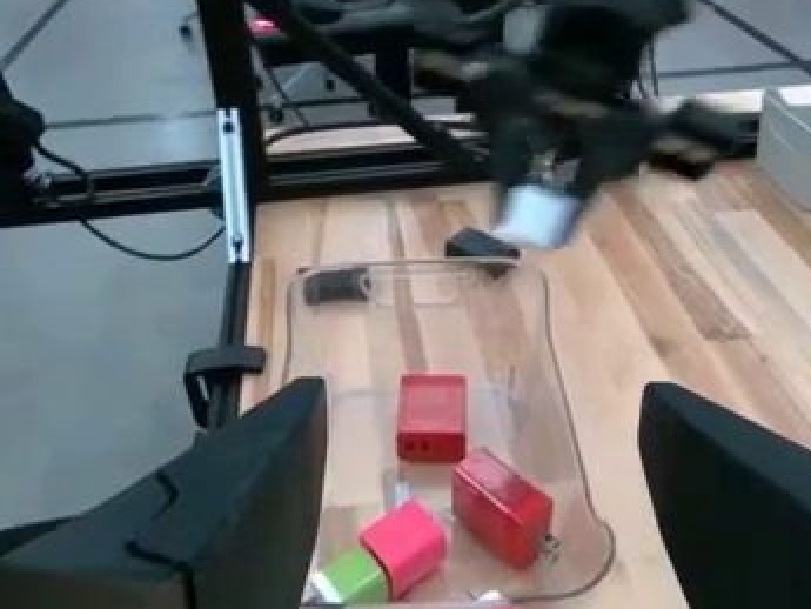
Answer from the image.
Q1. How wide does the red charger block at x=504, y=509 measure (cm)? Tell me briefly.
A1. The width across the red charger block at x=504, y=509 works out to 6.1 centimeters.

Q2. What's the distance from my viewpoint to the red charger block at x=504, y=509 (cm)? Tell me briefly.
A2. The red charger block at x=504, y=509 has a depth from the camera of 42.7 centimeters.

